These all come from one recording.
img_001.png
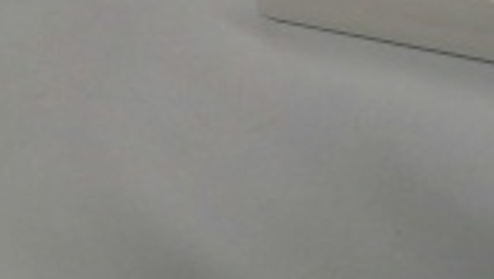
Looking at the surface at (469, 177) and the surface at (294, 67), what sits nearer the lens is the surface at (469, 177).
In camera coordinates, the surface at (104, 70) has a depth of twenty-five centimetres.
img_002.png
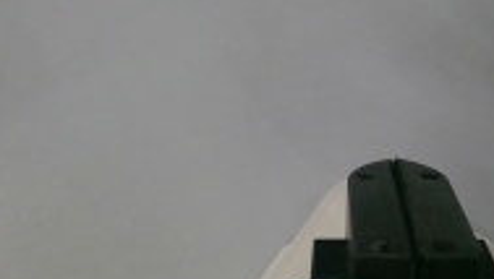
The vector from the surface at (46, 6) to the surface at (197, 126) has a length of ten centimetres.
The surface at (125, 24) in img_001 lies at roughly twenty-six centimetres from the camera.
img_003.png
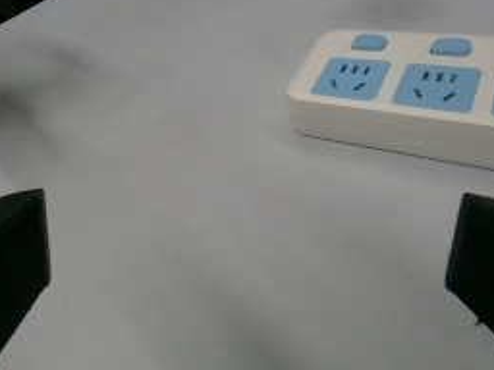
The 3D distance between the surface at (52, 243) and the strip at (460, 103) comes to twenty-three centimetres.
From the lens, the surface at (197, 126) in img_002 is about twenty centimetres away.
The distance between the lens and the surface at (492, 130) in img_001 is twenty-one centimetres.
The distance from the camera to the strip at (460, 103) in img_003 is twenty centimetres.
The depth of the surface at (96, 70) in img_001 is twenty-five centimetres.
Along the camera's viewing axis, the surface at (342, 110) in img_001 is twenty-two centimetres out.
